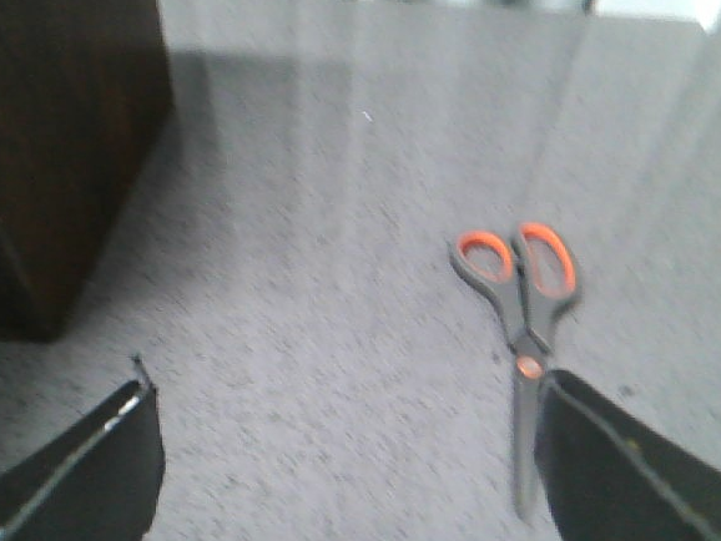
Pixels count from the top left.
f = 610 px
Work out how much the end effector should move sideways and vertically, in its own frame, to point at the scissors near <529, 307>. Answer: 0.106 m right, 0.084 m down
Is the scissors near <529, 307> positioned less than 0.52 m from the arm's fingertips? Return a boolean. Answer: true
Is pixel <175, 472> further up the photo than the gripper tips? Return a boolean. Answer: false
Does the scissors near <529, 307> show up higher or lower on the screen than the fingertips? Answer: higher
